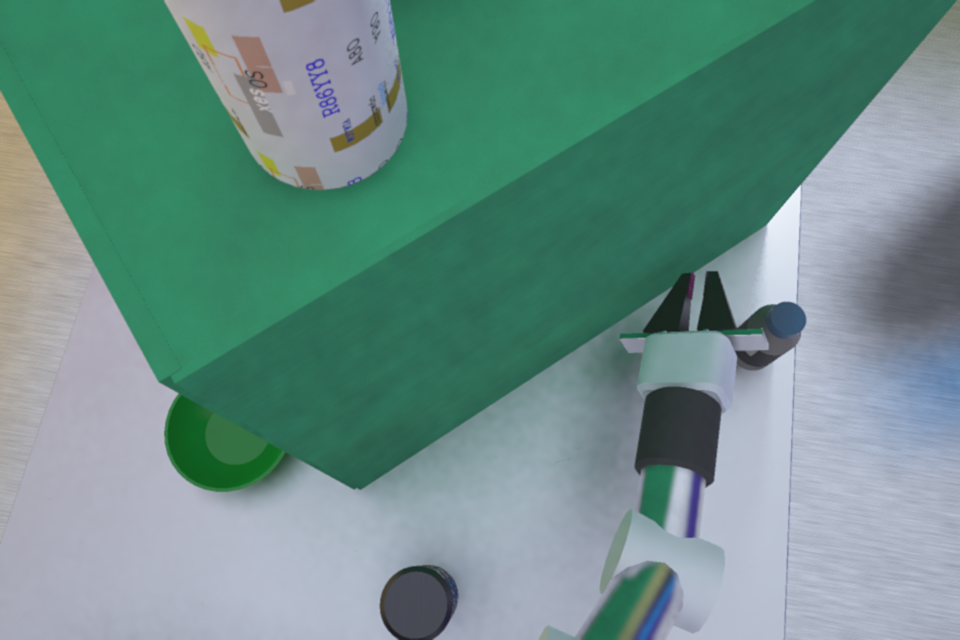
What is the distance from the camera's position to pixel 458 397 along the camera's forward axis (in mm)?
604

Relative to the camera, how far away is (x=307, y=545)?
2.254ft

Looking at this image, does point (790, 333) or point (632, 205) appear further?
point (790, 333)

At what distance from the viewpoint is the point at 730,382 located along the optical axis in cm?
60.0

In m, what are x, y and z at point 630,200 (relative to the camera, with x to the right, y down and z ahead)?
(0.083, -0.066, 0.421)

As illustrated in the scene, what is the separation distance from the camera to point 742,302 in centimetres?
75.5

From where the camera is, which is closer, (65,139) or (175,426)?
(65,139)

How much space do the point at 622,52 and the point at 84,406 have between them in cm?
62.7

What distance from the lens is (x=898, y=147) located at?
1776 mm

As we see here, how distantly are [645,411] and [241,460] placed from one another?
0.372m

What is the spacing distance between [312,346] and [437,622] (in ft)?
0.980

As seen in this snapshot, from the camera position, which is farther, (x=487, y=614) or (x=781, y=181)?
(x=487, y=614)

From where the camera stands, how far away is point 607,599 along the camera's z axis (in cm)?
48.7

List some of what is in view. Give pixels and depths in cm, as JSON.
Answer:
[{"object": "can", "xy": [418, 602], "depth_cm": 54.6}]

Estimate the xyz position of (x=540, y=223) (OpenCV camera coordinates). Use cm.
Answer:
(2.9, -4.6, 36.6)

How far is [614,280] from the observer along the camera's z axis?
0.575m

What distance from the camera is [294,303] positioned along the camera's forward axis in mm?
288

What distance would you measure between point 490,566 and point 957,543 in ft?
4.167
